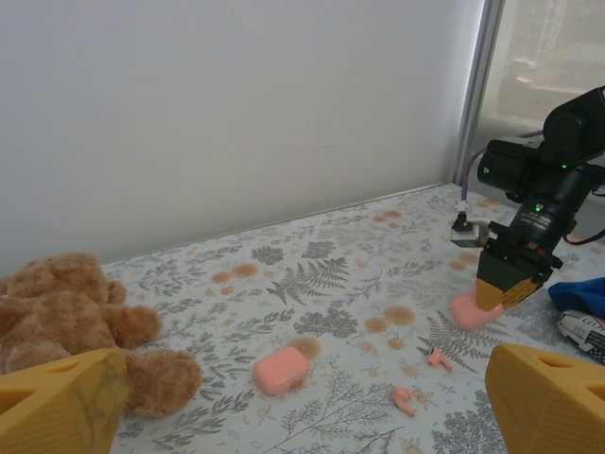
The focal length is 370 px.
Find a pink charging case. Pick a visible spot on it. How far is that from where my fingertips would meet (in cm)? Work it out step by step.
Where the fingertips would meet: pixel (306, 365), depth ≈ 9.3 cm
Pink charging case: pixel (278, 371), depth ≈ 40.6 cm
Forward = object depth − fingertip depth = 40.6 − 9.3 = 31.3 cm
Right of the fingertips ≈ -2.4 cm
Down from the fingertips ≈ 12.2 cm
Distance = √(forward² + right² + down²) = √(31.3² + (-2.4)² + 12.2²) = 33.7 cm
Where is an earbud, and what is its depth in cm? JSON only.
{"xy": [402, 394], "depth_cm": 38.8}
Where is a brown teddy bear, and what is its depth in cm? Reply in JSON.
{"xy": [61, 309], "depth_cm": 40.2}
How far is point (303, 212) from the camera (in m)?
0.86
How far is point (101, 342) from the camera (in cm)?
39.5
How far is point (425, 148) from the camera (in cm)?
95.4
